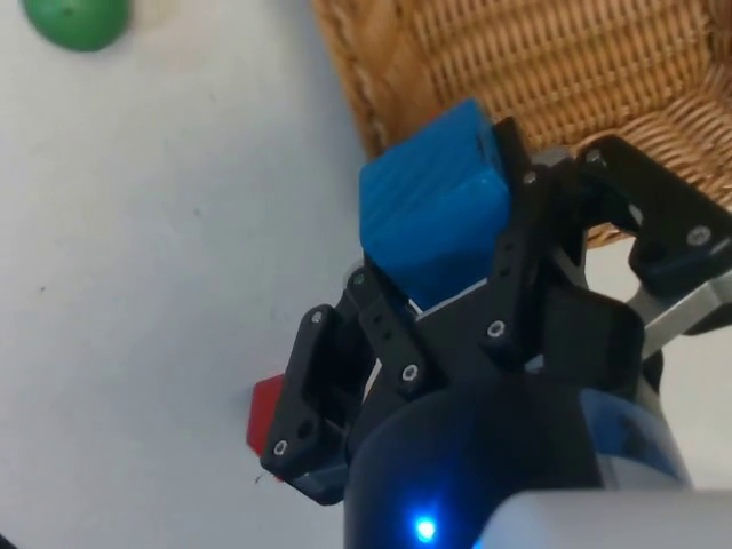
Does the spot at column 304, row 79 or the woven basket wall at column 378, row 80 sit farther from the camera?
The spot at column 304, row 79 is the more distant one.
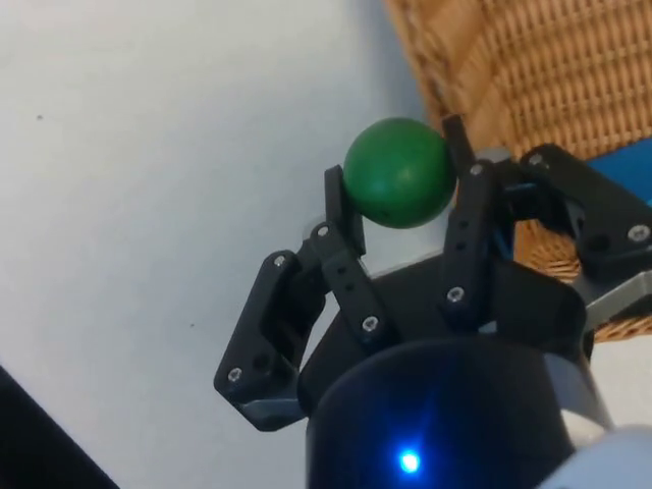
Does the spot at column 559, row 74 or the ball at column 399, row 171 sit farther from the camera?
The spot at column 559, row 74 is the more distant one.
